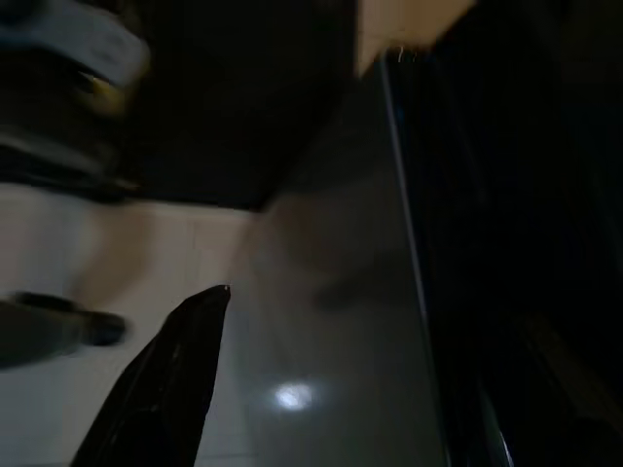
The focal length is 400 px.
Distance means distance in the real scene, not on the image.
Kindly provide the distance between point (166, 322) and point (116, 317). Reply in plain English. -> Somewhere around 32.0 inches.
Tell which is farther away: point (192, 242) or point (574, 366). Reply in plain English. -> Point (192, 242) is more distant.
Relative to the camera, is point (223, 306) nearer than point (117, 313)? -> yep
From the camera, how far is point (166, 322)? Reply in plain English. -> Maybe 3.5 inches.
